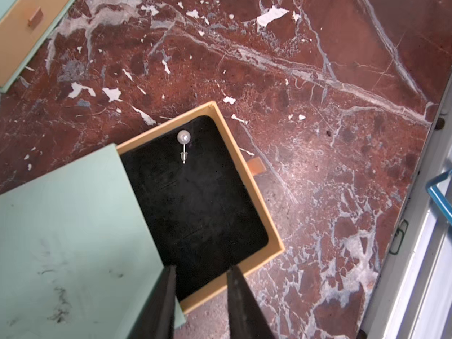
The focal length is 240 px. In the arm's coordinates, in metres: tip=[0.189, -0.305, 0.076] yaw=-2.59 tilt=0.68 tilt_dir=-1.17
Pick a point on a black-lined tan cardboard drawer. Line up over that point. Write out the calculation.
Black-lined tan cardboard drawer: pixel (194, 207)
Going straight down, the gripper lands at: (192, 254)
Offset right in the image ≈ 0.001 m
Offset up in the image ≈ 0.024 m
Image right, in the arm's axes = (cos(yaw), sin(yaw)) = (cos(-2.59), sin(-2.59)) = (-0.852, -0.524)
Image up, in the arm's axes = (-sin(yaw), cos(yaw)) = (0.524, -0.852)
Move = offset right * image right + offset up * image up = 0.001 * (-0.852, -0.524) + 0.024 * (0.524, -0.852) = (0.012, -0.021) m
New position = tip + move = (0.189, -0.305) + (0.012, -0.021) = (0.201, -0.326) m
Length of the move = sqrt(0.012^2 + (-0.021)^2) = 0.024 m
Already lined up (within 0.02 m)? 0.024 >= 0.02, so no
